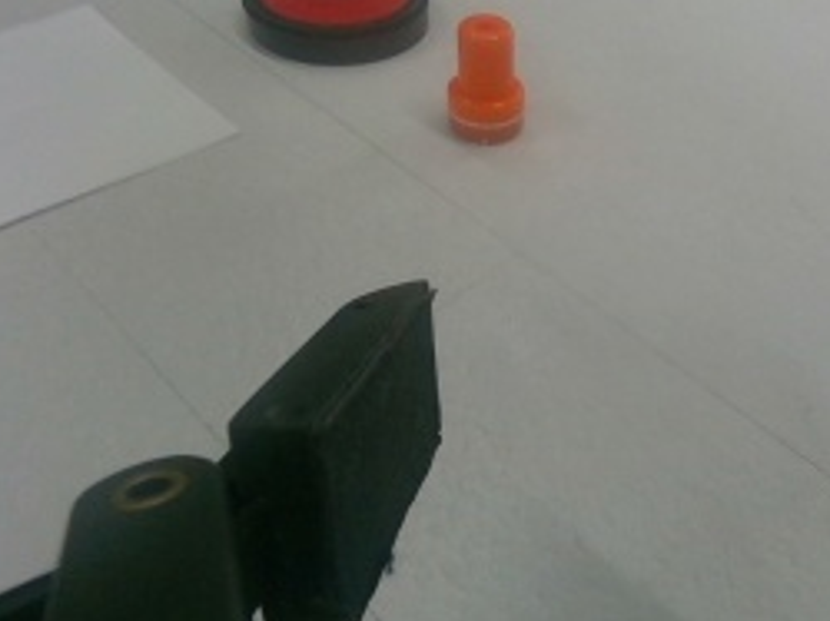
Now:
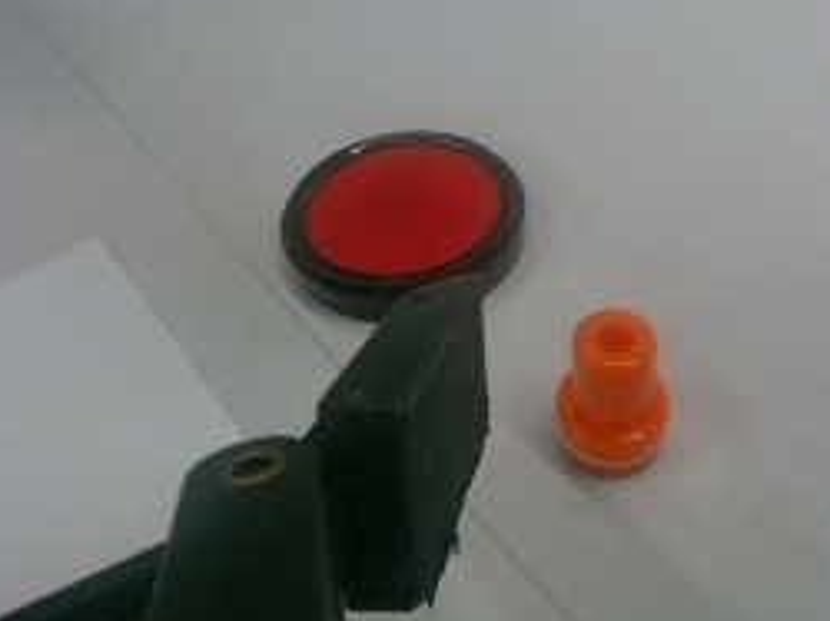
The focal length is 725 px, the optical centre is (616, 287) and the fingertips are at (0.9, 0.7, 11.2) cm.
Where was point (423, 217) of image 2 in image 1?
out of view
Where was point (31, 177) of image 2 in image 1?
out of view
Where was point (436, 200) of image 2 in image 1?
out of view
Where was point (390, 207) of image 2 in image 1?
out of view
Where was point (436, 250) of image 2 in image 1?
[358, 16]
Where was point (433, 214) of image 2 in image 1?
out of view
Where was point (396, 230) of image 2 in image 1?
[330, 3]
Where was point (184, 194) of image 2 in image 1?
out of view
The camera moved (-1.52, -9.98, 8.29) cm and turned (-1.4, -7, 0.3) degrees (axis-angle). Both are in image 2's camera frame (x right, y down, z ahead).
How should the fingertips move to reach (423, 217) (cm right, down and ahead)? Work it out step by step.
In image 1: out of view, so can't triangulate
Depth ≈ 20.6 cm
Right of the camera = (x − centre x) × depth / focal length = (423 − 616) × 20.6 / 725 = -5.5 cm
Down from the camera = (y − centre y) × depth / focal length = (217 − 287) × 20.6 / 725 = -2.0 cm
From the fingertips = (right, down, depth) − fingertips = (-5.5, -2.0, 20.6) − (0.9, 0.7, 11.2) = (-6.4, -2.7, 9.4) cm
Between the fingers? no
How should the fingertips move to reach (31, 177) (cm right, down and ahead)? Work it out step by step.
In image 1: out of view, so can't triangulate
Depth ≈ 23.2 cm
Right of the camera ≈ -18.9 cm
Down from the camera ≈ -3.6 cm
From the fingertips = (right, down, depth) − fingertips = (-18.9, -3.6, 23.2) − (0.9, 0.7, 11.2) = (-19.8, -4.3, 12.0) cm
Between the fingers? no
